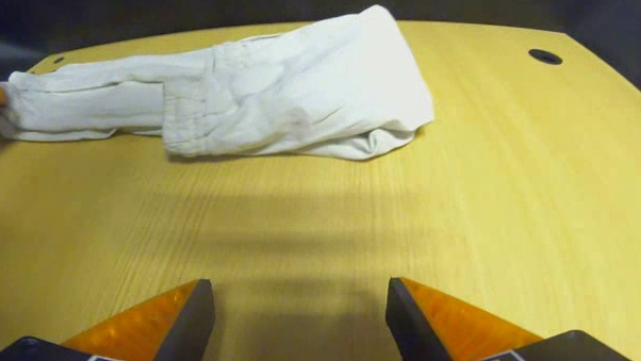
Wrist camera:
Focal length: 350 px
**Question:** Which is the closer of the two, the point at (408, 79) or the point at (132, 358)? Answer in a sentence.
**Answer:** Of the point at (408, 79) and the point at (132, 358), the camera is closer to the point at (132, 358).

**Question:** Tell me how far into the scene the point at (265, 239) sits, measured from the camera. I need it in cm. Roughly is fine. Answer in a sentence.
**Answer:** The point at (265, 239) is at a depth of 23cm.

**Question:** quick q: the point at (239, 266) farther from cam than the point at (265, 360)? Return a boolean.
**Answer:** true

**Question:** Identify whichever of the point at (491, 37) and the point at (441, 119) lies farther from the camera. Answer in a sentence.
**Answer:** Seen from the camera, of the point at (491, 37) and the point at (441, 119) the further one is the point at (491, 37).

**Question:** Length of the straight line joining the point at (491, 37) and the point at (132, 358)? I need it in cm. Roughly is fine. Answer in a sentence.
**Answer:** Going straight from the point at (491, 37) to the point at (132, 358) covers 59cm.

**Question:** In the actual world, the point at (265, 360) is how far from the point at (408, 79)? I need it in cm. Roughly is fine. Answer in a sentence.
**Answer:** The point at (265, 360) and the point at (408, 79) are 27cm apart.

